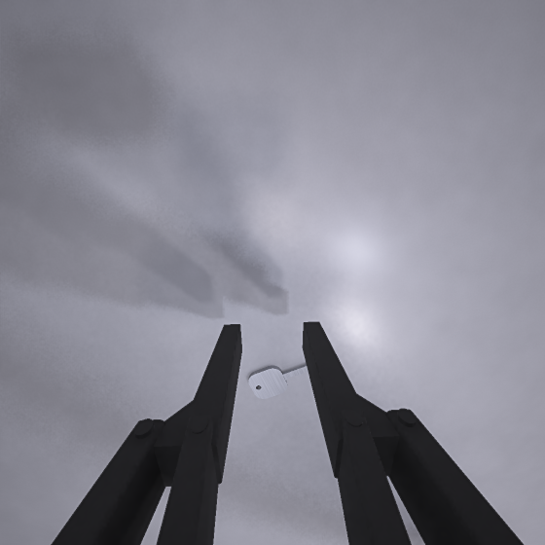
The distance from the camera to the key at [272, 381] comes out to 15 centimeters.
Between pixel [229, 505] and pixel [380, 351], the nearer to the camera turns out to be pixel [380, 351].
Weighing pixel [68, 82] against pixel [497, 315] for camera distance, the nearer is pixel [68, 82].
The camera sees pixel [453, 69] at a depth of 10 centimeters.
